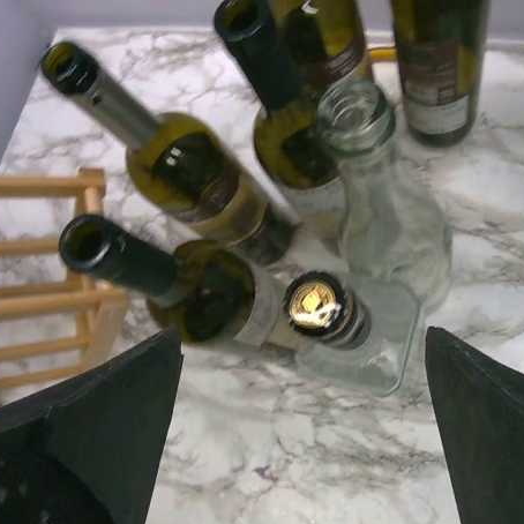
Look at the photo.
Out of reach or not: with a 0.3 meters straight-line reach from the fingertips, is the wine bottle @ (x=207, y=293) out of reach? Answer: no
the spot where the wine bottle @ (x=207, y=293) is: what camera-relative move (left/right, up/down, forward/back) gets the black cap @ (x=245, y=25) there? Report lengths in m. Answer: 0.033 meters left, 0.129 meters down, 0.063 meters forward
